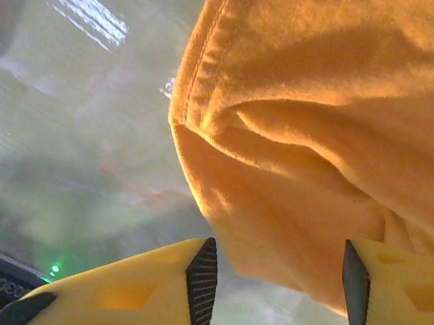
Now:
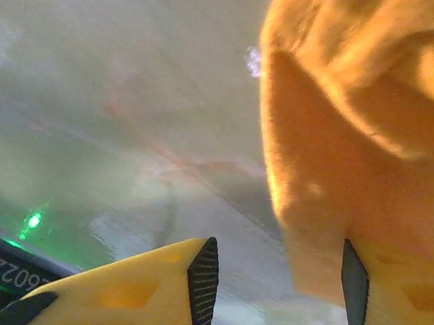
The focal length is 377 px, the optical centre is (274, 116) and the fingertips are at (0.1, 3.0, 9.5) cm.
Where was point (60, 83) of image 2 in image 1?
[76, 159]
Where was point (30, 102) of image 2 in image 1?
[59, 173]
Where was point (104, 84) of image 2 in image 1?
[99, 156]
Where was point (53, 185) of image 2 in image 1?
[72, 226]
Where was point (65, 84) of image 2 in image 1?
[78, 159]
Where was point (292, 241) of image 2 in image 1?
[222, 233]
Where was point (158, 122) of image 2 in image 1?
[130, 173]
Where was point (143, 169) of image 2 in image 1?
[126, 204]
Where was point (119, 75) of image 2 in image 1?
[107, 150]
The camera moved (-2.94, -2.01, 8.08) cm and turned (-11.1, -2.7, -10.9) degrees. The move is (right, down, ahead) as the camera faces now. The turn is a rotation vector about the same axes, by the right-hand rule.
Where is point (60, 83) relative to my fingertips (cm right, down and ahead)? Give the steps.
Same point in image 1: (76, 159)
Lens distortion: small
Without the rotation = (76, 159) rotated by (11.1, 2.7, 10.9) degrees = (99, 50)
Disparity in x = 99 − 60 = 39 px
Pixels from centre = 99 − 274 = -175 px
Depth = (focal length × move right − pixels from centre × move ahead) ÷ disparity = (377 × (-2.94) − (-175) × 8.08) ÷ 39 = (-1108.38 − (-1414)) ÷ 39 = 305.62 ÷ 39 = 7.8 cm
Right of the camera = (x − centre x) × depth ÷ focal length = (60 − 274) × 7.8 ÷ 377 = -4.4 cm
Down from the camera = (y − centre y) × depth ÷ focal length = (83 − 116) × 7.8 ÷ 377 = -0.7 cm
Offset = (right, down, depth) − fingertips = (-4.4, -0.7, 7.8) − (0.1, 3.0, 9.5) = (-4.5, -3.7, -1.7) cm
If I closed now, would that point be between the fingertips? no
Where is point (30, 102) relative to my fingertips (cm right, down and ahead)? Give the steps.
Same point in image 1: (59, 173)
Lens distortion: small
Without the rotation = (59, 173) rotated by (11.1, 2.7, 10.9) degrees = (82, 61)
Disparity in x = 82 − 30 = 52 px
Pixels from centre = 82 − 274 = -192 px
Depth = (focal length × move right − pixels from centre × move ahead) ÷ disparity = (377 × (-2.94) − (-192) × 8.08) ÷ 52 = (-1108.38 − (-1551.36)) ÷ 52 = 442.98 ÷ 52 = 8.5 cm
Right of the camera = (x − centre x) × depth ÷ focal length = (30 − 274) × 8.5 ÷ 377 = -5.5 cm
Down from the camera = (y − centre y) × depth ÷ focal length = (102 − 116) × 8.5 ÷ 377 = -0.3 cm
Offset = (right, down, depth) − fingertips = (-5.5, -0.3, 8.5) − (0.1, 3.0, 9.5) = (-5.6, -3.3, -1.0) cm
If I closed now, would that point be between the fingertips? no
